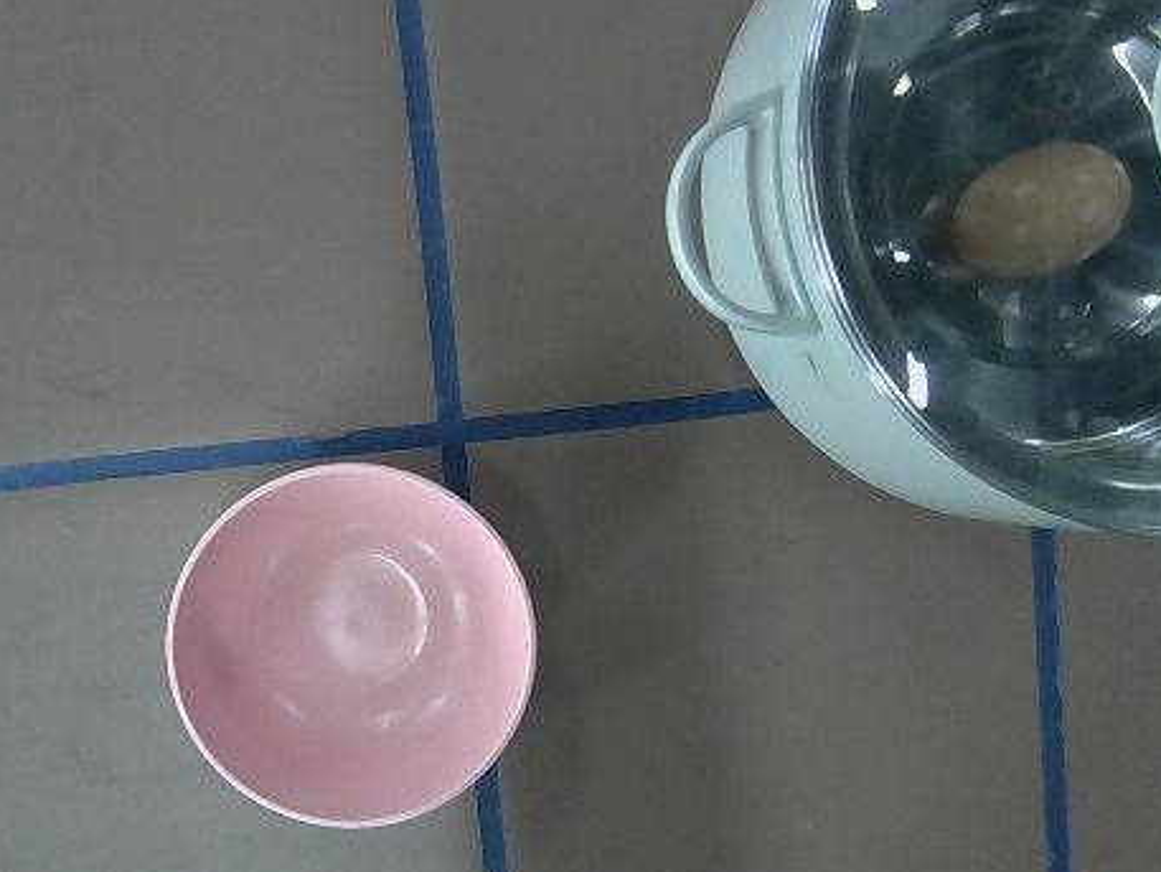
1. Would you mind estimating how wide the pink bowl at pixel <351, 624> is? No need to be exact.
Maybe 13 centimeters.
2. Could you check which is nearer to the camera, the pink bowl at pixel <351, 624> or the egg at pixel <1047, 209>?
the egg
